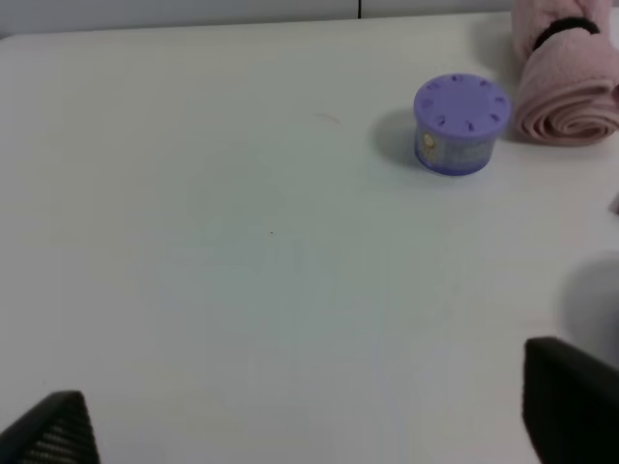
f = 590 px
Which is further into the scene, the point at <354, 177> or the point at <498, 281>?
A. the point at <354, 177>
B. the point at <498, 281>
A.
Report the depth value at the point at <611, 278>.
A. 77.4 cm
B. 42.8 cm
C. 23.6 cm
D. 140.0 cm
B.
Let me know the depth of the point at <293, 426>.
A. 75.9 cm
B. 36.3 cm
B.
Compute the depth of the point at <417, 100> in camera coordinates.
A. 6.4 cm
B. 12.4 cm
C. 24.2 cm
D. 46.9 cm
D.
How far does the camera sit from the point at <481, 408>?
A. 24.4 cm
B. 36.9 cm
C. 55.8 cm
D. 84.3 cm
B.
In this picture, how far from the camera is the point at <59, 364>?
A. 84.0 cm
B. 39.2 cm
B.
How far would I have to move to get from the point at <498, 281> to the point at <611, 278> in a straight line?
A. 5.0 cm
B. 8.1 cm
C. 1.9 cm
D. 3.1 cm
B.
